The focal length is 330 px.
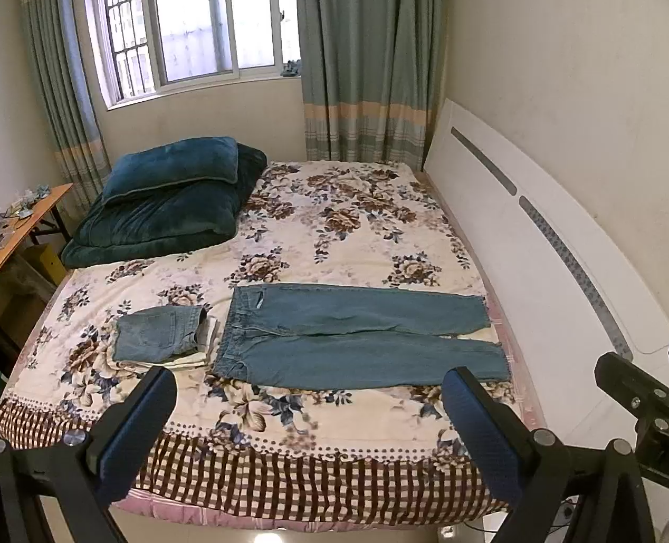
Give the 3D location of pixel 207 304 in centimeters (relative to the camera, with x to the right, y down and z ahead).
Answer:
(-42.4, 11.1, 102.8)

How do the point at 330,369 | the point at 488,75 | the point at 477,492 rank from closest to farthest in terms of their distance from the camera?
the point at 477,492
the point at 330,369
the point at 488,75

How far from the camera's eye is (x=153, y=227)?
1185 mm

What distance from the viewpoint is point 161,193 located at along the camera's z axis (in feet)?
4.121

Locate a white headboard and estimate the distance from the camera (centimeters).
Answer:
(542,243), 87.3 centimeters

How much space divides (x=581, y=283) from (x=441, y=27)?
1.561 m

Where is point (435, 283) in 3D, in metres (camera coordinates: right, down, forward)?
(0.360, 0.041, 1.120)

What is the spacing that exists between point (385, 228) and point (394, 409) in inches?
30.90

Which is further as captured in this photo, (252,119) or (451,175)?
(252,119)

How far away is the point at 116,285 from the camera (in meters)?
1.072

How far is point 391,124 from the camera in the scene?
1.828 m

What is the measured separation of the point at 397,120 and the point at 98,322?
1.865 m

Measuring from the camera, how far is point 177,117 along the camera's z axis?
5.826ft

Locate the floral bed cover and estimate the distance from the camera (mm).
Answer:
[332,231], 1323 mm

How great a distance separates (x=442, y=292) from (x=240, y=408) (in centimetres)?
75.0

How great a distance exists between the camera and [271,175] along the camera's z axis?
1.683m

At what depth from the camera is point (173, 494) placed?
0.563 metres

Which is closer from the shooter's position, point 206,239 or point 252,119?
point 206,239

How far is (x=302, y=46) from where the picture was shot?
1465mm
